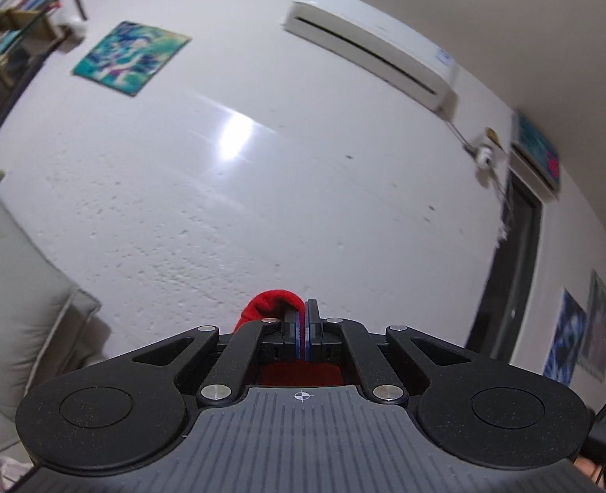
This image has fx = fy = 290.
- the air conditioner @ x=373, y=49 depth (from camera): 1079 millimeters
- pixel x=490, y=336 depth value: 1289 millimeters
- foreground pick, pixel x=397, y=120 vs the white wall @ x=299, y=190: The white wall @ x=299, y=190
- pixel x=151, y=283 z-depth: 869 millimeters
